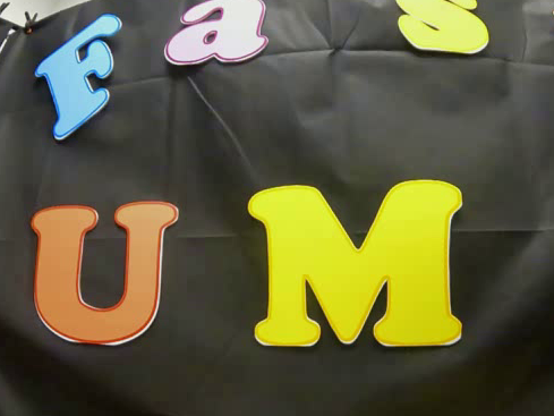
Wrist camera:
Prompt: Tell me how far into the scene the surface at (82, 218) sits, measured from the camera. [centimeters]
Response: It's 56.7 centimeters away.

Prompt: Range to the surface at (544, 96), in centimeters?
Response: I'd estimate 50.6 centimeters.

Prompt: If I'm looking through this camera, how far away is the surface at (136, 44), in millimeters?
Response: 641 millimeters.

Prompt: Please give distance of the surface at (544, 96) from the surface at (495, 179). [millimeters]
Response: The distance is about 233 millimeters.

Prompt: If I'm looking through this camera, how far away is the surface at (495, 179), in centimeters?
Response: Estimated at 51.0 centimeters.

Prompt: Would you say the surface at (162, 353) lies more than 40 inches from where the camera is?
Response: No

